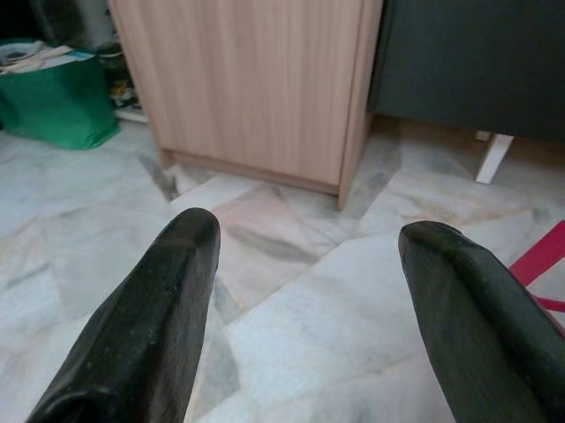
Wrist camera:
Determine whether the surface at (431,204) or the surface at (306,131) is closer to the camera. Use a full sentence.
Checking the surface at (431,204) against the surface at (306,131), the one with less depth is the surface at (306,131).
quick check: the surface at (211,124) or the surface at (229,402) closer to cam? Use a full sentence.
In the comparison between the surface at (211,124) and the surface at (229,402), the closer to the camera is the surface at (229,402).
Quick one: depth of the surface at (128,210)? Use a full sentence.
The z-distance from the camera to the surface at (128,210) is 0.985 metres.
What's the z-distance of the surface at (229,269) from the camera? Tell me briefly.
The surface at (229,269) is at a depth of 0.849 metres.
